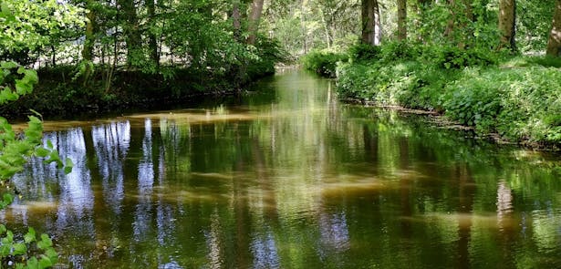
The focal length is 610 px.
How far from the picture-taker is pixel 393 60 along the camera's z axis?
850 inches

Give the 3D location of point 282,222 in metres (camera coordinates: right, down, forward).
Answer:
(0.02, 1.02, 6.99)

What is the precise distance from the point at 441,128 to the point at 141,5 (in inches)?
493

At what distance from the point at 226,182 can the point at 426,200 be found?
299 centimetres

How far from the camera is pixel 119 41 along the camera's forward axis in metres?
20.7

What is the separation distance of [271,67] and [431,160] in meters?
32.9

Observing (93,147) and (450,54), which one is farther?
(450,54)

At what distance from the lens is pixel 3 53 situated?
19.2 meters

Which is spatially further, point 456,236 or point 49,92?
point 49,92

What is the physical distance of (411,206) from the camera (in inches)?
299

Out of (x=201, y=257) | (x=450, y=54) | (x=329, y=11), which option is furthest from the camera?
(x=329, y=11)

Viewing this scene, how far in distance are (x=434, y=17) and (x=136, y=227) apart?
54.5 ft

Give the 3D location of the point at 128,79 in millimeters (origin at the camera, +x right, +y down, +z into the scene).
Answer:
(-5554, -1995, 22203)

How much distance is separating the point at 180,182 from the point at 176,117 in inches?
351

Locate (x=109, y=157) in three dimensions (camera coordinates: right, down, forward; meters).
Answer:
(-3.25, 0.43, 11.59)

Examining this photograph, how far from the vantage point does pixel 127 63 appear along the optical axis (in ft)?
70.1

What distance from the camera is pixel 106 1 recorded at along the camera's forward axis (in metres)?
20.4

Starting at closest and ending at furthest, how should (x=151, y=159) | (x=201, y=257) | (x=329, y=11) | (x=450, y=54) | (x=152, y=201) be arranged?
1. (x=201, y=257)
2. (x=152, y=201)
3. (x=151, y=159)
4. (x=450, y=54)
5. (x=329, y=11)

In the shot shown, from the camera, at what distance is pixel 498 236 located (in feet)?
20.8

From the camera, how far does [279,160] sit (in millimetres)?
10820

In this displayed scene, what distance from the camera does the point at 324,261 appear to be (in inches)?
227

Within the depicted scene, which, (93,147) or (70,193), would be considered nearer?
(70,193)

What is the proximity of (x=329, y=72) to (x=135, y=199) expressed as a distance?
33.9 m
